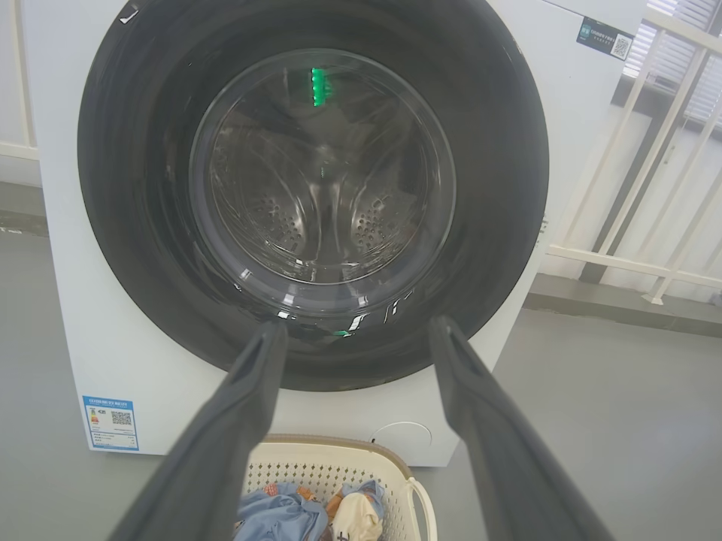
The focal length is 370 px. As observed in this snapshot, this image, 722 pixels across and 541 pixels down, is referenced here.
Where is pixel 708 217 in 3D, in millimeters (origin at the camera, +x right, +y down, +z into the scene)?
(1457, -225, 1487)

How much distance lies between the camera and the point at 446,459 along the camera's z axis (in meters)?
0.642

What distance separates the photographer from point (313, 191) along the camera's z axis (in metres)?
0.463

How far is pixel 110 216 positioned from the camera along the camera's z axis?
379mm

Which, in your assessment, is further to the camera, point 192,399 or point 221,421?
point 192,399

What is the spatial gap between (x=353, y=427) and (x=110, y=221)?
43.3cm

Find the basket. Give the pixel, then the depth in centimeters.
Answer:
[331,466], 52.6 centimeters

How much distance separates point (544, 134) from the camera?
0.369 metres

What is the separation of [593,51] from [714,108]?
1.466 m

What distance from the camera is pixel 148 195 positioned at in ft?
1.265

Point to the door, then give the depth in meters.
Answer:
(128, 188), 0.375 meters

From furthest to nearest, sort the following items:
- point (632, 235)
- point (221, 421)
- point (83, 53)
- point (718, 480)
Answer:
point (632, 235)
point (718, 480)
point (83, 53)
point (221, 421)

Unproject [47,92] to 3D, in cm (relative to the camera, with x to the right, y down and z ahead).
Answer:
(-30.0, -17.1, 35.6)

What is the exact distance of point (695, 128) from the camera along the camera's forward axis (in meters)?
1.356

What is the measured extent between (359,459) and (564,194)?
453mm

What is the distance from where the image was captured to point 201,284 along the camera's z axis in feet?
1.419

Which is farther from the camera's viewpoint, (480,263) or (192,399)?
(192,399)

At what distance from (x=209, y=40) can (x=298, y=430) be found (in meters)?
0.510

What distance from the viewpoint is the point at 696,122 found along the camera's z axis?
4.425 feet
